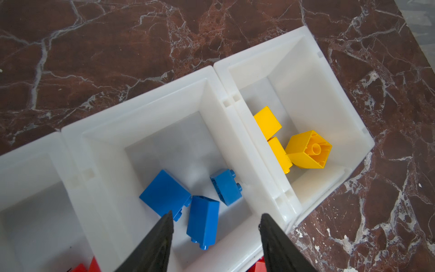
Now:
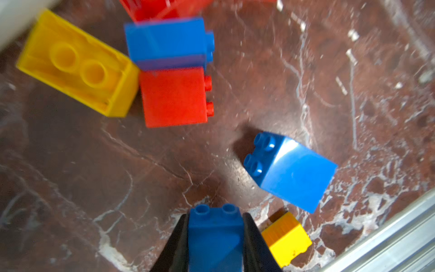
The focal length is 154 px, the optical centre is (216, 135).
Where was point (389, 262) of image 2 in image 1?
out of view
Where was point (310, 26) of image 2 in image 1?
out of view
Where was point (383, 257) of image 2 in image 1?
out of view
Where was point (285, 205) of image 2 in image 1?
out of view
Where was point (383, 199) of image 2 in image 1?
out of view
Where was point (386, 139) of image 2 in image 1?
out of view
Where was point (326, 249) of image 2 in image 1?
out of view
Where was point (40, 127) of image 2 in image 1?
out of view
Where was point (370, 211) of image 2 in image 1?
out of view
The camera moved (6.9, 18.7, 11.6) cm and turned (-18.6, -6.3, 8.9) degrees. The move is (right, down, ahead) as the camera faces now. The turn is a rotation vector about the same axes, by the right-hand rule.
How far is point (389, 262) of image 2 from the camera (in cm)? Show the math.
In image 1: out of view, so can't triangulate
Estimated depth ~ 14.0 cm
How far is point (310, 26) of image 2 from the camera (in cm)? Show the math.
In image 1: out of view, so can't triangulate
Estimated depth ~ 11.2 cm
